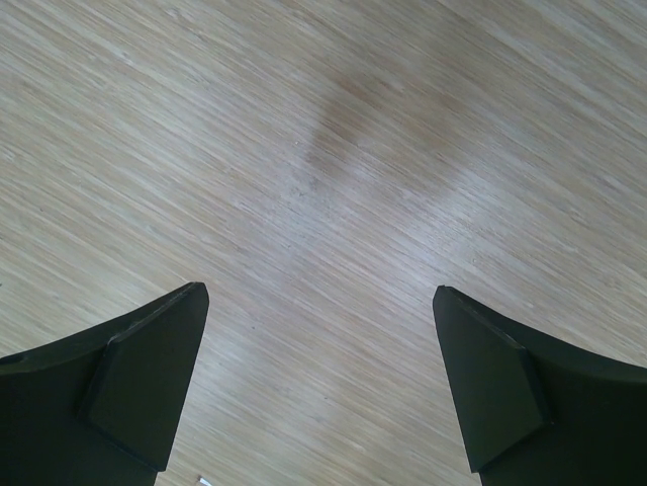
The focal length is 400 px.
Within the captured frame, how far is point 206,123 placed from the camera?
0.233 m

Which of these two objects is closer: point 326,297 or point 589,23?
point 589,23

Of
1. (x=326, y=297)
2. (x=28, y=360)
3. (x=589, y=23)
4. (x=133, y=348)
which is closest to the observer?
(x=28, y=360)

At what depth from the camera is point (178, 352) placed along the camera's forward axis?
0.121 meters

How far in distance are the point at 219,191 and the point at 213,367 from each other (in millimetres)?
147

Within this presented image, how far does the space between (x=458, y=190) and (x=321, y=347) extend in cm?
14.5

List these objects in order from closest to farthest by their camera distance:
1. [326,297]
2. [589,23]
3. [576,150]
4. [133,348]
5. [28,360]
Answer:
[28,360], [133,348], [589,23], [576,150], [326,297]

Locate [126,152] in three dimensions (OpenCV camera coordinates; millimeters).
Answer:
(-126, -57, 250)

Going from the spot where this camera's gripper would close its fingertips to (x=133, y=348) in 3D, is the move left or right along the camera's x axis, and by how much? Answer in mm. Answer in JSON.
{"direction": "left", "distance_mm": 43}

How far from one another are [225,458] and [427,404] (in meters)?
0.195

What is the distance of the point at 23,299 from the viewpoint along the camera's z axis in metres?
0.323

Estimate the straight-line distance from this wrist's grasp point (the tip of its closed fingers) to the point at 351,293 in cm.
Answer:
11.5

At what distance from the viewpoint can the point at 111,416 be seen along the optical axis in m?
0.084

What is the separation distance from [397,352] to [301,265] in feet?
0.299

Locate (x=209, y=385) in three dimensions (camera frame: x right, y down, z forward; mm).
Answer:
(-94, 117, 323)

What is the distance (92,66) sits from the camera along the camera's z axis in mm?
232

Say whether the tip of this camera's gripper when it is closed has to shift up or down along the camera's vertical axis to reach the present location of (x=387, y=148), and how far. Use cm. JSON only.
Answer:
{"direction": "up", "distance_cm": 7.0}

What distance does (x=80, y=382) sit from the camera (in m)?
0.073

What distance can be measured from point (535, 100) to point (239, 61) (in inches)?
6.14

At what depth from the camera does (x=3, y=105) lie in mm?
253

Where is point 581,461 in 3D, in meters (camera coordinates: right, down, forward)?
(0.044, 0.037, 0.067)

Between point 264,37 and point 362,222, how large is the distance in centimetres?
11.5

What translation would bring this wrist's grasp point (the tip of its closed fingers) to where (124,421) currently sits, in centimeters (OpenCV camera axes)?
(-4.3, 2.3, -6.0)

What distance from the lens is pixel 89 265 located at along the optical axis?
0.295 metres

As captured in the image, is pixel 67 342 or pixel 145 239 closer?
pixel 67 342

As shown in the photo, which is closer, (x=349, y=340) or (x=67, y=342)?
(x=67, y=342)

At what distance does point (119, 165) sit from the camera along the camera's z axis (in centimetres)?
25.5
